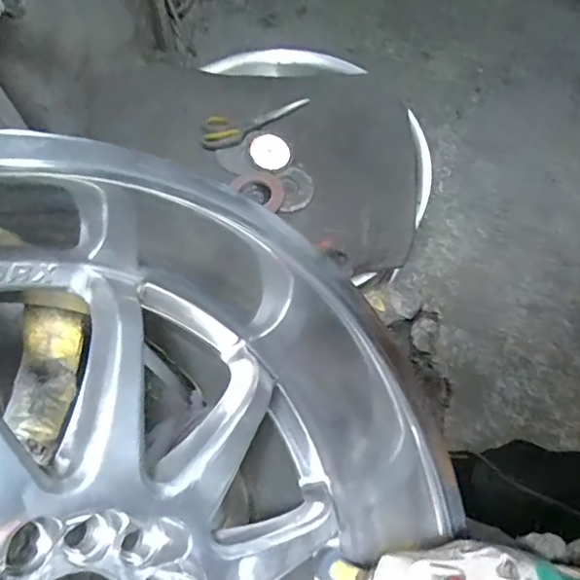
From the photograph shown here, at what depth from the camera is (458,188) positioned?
4.374 ft

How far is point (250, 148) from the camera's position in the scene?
3.072 ft

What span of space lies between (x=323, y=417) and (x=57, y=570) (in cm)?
20.8

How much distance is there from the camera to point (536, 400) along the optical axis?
117.5 cm

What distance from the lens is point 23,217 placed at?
14.51 inches

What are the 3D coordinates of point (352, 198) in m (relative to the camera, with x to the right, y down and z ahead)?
(0.100, -0.147, 0.897)

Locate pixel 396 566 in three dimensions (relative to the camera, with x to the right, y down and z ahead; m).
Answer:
(0.060, 0.156, 0.318)

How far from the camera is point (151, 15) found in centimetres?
126.6

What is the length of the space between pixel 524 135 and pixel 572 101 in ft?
0.48

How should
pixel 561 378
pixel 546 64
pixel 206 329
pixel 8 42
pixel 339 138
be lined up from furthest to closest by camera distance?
pixel 546 64
pixel 561 378
pixel 339 138
pixel 8 42
pixel 206 329

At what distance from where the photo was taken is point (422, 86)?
1.40 meters

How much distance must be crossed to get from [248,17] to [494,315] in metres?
1.00

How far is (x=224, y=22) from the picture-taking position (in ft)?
4.93

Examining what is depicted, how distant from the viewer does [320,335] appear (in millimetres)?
410

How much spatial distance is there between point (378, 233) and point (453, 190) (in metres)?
0.54

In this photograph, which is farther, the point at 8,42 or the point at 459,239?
the point at 459,239

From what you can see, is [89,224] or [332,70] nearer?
[89,224]

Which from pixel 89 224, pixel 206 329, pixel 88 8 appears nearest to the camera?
pixel 89 224

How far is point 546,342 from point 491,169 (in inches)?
16.82

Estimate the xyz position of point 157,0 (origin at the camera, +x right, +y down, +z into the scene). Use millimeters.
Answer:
(-296, -646, 1257)

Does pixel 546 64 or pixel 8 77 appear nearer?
pixel 8 77

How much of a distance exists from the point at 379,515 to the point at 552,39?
1391mm

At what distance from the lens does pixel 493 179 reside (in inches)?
52.75
